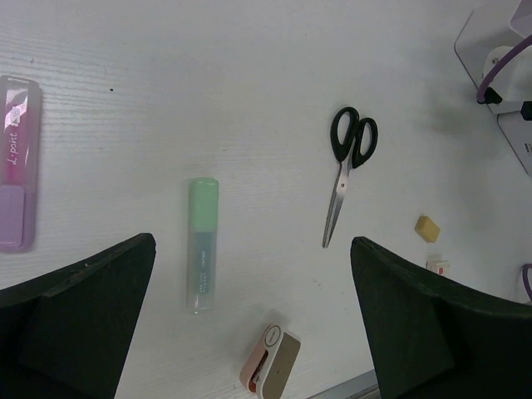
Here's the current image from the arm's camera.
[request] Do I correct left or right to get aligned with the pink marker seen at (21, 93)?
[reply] Left
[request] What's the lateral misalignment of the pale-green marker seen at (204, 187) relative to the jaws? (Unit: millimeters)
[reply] Left 44 mm
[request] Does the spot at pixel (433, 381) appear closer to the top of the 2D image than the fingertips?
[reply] No
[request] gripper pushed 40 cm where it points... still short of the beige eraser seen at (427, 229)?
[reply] No
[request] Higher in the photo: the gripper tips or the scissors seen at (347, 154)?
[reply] The scissors seen at (347, 154)
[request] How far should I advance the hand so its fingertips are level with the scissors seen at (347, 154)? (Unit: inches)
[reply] 7.4 in
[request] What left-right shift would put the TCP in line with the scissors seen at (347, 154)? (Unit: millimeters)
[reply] Right 98 mm
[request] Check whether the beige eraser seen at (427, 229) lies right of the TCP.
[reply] Yes
